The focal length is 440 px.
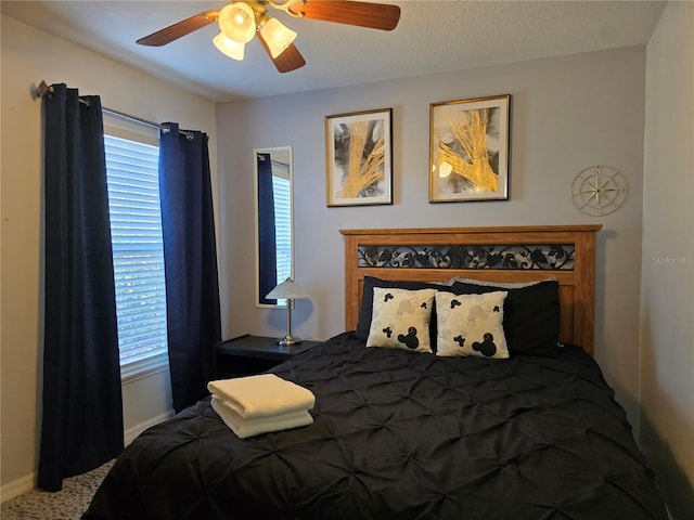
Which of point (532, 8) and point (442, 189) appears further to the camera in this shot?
point (442, 189)

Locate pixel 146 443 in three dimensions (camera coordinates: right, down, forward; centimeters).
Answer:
(-64, 59, 140)

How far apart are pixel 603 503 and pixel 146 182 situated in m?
3.04

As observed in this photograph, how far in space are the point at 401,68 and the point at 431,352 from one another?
1871 mm

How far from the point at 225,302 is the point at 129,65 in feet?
6.18

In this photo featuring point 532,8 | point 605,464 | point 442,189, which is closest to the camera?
point 605,464

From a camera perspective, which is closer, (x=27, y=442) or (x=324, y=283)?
(x=27, y=442)

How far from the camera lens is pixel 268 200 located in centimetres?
355

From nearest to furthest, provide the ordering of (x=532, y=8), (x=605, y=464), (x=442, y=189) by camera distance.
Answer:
(x=605, y=464) < (x=532, y=8) < (x=442, y=189)

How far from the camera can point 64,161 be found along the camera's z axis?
2354 mm

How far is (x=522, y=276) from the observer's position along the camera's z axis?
2.76 metres

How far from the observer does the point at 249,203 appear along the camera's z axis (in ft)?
11.8

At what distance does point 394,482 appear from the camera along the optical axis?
1.15m

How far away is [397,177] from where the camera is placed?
10.3ft

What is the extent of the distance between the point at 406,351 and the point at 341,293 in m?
0.99

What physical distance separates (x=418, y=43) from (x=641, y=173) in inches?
59.8

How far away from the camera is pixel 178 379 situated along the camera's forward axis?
10.2 feet

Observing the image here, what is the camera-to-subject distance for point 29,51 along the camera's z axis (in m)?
2.33

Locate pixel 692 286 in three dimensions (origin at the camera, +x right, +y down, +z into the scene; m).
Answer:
(1.37, 0.11, 1.74)

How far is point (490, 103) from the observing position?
9.39 feet

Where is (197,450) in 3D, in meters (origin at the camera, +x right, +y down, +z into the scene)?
(-0.46, 0.58, 1.34)

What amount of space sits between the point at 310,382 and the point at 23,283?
65.1 inches

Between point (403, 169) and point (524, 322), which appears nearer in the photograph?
point (524, 322)
